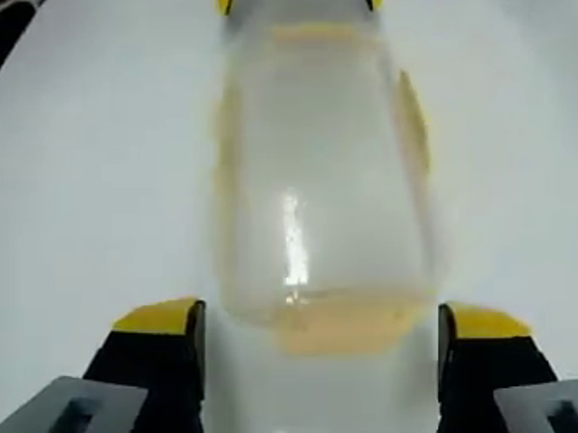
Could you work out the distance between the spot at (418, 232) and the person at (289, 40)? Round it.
I can't answer that: there isn't a person in the photo.

